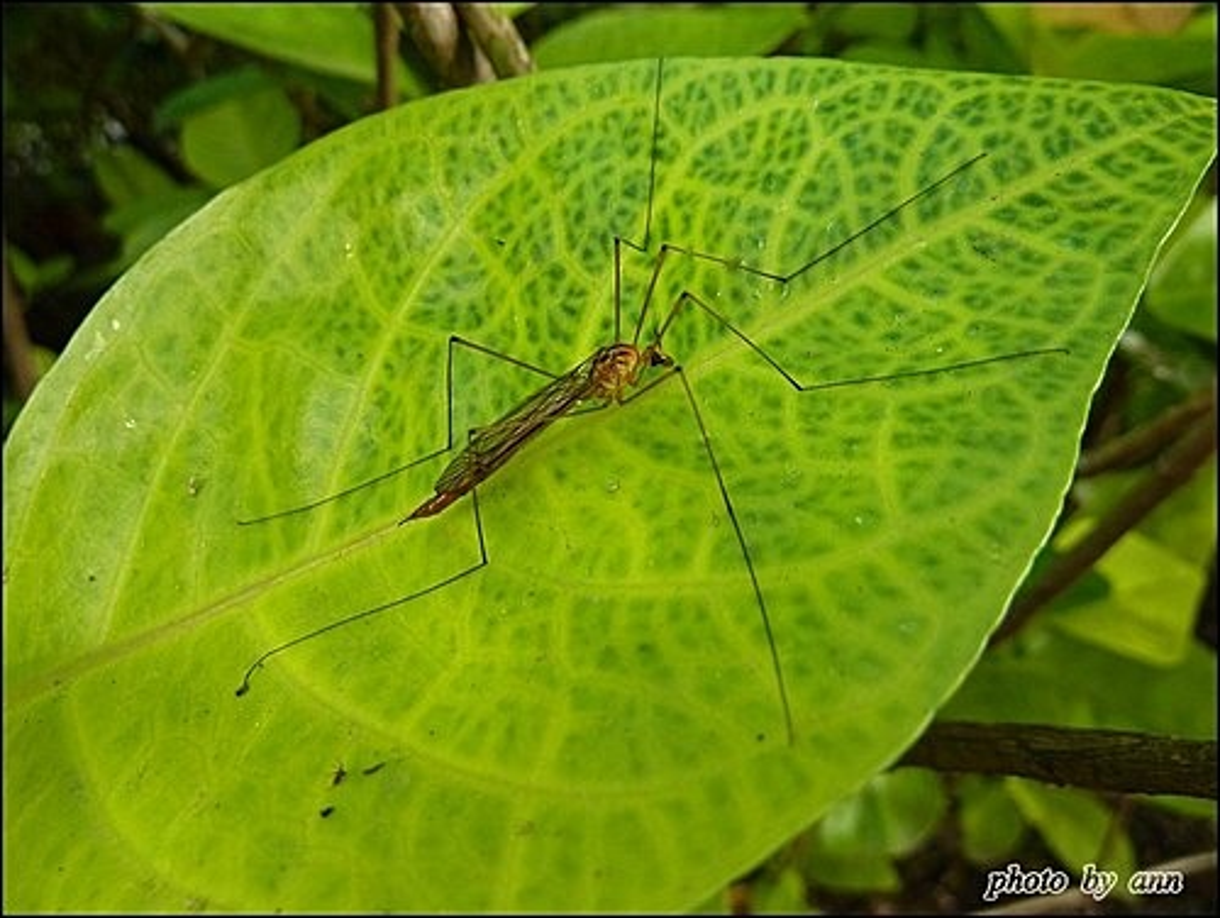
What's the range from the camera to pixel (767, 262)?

12.7 cm.

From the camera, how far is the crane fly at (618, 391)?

13.6 cm.

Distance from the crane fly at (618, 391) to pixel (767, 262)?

1.5 cm.

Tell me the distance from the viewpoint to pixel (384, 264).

13.5 cm.

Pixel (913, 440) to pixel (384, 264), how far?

3.7 cm.

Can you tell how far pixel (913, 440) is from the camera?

11.7 cm.

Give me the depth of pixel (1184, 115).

12.2 cm.

